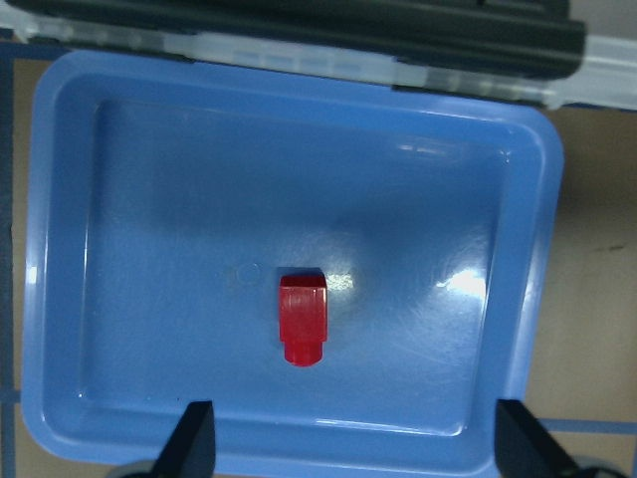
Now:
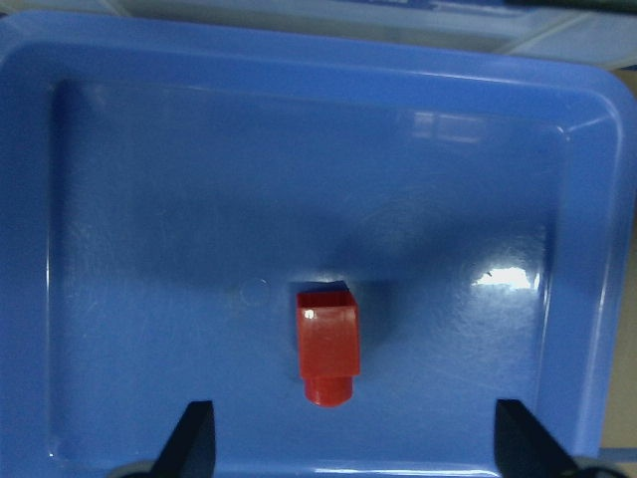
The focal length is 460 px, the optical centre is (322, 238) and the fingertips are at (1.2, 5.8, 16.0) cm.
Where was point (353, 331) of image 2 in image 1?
[323, 305]
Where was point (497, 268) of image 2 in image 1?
[446, 263]
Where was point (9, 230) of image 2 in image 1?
[60, 213]
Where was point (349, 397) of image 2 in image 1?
[319, 360]
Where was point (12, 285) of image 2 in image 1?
[59, 257]
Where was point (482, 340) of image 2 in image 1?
[432, 321]
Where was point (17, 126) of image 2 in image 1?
[69, 131]
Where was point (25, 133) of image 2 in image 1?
[75, 137]
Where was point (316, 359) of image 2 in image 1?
[292, 327]
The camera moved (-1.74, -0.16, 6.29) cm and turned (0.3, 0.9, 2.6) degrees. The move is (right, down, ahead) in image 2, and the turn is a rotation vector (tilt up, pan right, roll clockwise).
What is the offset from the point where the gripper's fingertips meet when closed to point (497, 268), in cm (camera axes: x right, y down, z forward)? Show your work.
Match in image 1: (446, 263)
Lens distortion: small
Without the rotation = (446, 263) rotated by (-0.3, -0.9, -2.6) degrees = (439, 260)
Parallax in x = 439 − 497 = -58 px
Pixels from centre = 439 − 322 = 117 px
Depth = (focal length × move right − pixels from centre × move ahead) / parallax = (460 × (-1.74) − 117 × 6.29) / (-58) = (-800.4 − 735.93) / (-58) = -1536.33 / (-58) = 26.5 cm
Right of the camera = (x − centre x) × depth / focal length = (497 − 322) × 26.5 / 460 = 10.1 cm
Down from the camera = (y − centre y) × depth / focal length = (268 − 238) × 26.5 / 460 = 1.7 cm
Offset = (right, down, depth) − fingertips = (10.1, 1.7, 26.5) − (1.2, 5.8, 16.0) = (8.9, -4.1, 10.5) cm
Would the fingertips close on that exact spot? no
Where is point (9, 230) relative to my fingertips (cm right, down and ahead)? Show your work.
Match in image 1: (60, 213)
Lens distortion: small
Without the rotation = (60, 213) rotated by (-0.3, -0.9, -2.6) degrees = (50, 227)
Parallax in x = 50 − 9 = 41 px
Pixels from centre = 50 − 322 = -272 px
Depth = (focal length × move right − pixels from centre × move ahead) / parallax = (460 × (-1.74) − (-272) × 6.29) / 41 = (-800.4 − (-1710.88)) / 41 = 910.48 / 41 = 22.2 cm
Right of the camera = (x − centre x) × depth / focal length = (9 − 322) × 22.2 / 460 = -15.1 cm
Down from the camera = (y − centre y) × depth / focal length = (230 − 238) × 22.2 / 460 = -0.4 cm
Offset = (right, down, depth) − fingertips = (-15.1, -0.4, 22.2) − (1.2, 5.8, 16.0) = (-16.3, -6.2, 6.2) cm
Would the fingertips close on that exact spot? no
